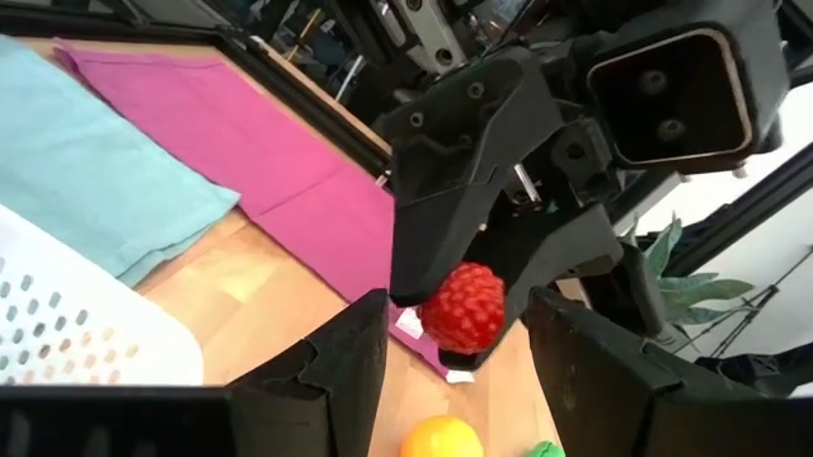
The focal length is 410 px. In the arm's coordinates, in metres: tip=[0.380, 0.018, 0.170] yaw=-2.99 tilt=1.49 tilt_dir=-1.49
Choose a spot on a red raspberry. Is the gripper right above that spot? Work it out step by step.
Red raspberry: at (461, 316)
Spot straight below the gripper: (448, 304)
Gap right in the image ≈ 0.002 m
Gap up in the image ≈ -0.005 m
Image right, in the arm's axes = (cos(yaw), sin(yaw)) = (cos(-2.99), sin(-2.99)) = (-0.989, -0.151)
Image up, in the arm's axes = (-sin(yaw), cos(yaw)) = (0.151, -0.989)
Move = gap right · image right + gap up · image up = 0.002 · (-0.989, -0.151) + (-0.005) · (0.151, -0.989) = (-0.003, 0.005) m
Target = tip + move = (0.380, 0.018) + (-0.003, 0.005) = (0.377, 0.023) m
Length of the move = √((-0.003)² + 0.005²) = 0.006 m
Lined up (within 0.02 m)? 0.006 < 0.02, so yes
